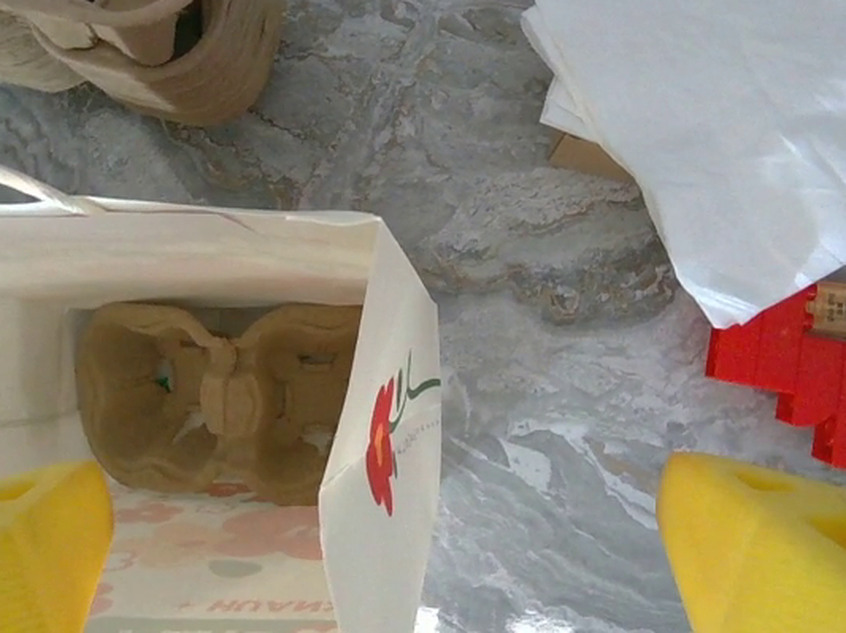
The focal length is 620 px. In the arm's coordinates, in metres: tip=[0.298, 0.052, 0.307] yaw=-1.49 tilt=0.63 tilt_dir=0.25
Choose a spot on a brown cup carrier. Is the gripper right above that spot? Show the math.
Brown cup carrier: at (216, 402)
Going straight down, the gripper lands at: (441, 396)
Gap right in the image: about -0.114 m
Gap up in the image: about 0.001 m
Image right, in the arm's axes = (cos(yaw), sin(yaw)) = (cos(-1.49), sin(-1.49)) = (0.081, -0.997)
Image up, in the arm's axes = (-sin(yaw), cos(yaw)) = (0.997, 0.081)
Move = gap right * image right + gap up * image up = -0.114 * (0.081, -0.997) + 0.001 * (0.997, 0.081) = (-0.008, 0.114) m
New position = tip + move = (0.298, 0.052) + (-0.008, 0.114) = (0.290, 0.166) m
Length of the move = sqrt((-0.008)^2 + 0.114^2) = 0.114 m
Lined up (within 0.02 m)? 0.114 >= 0.02, so no
